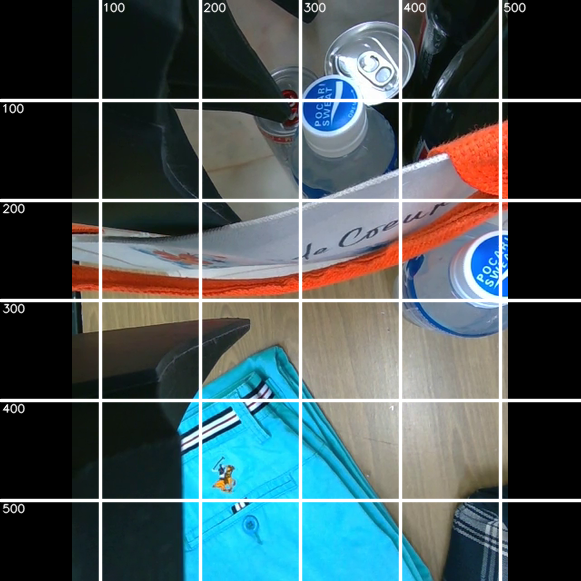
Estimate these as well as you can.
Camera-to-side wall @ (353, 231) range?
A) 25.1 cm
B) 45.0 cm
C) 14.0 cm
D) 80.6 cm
C
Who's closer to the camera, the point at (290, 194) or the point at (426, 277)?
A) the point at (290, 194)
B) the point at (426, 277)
B
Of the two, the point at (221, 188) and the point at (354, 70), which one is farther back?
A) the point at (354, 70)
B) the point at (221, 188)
B
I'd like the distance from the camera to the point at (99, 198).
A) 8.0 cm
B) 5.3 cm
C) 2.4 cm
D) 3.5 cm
A
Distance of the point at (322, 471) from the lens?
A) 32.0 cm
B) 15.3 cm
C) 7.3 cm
A
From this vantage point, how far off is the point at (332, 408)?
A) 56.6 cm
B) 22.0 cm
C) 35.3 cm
C
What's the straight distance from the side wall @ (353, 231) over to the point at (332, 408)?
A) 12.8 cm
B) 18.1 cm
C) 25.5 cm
C
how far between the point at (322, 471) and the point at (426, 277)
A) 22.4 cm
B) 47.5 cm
A
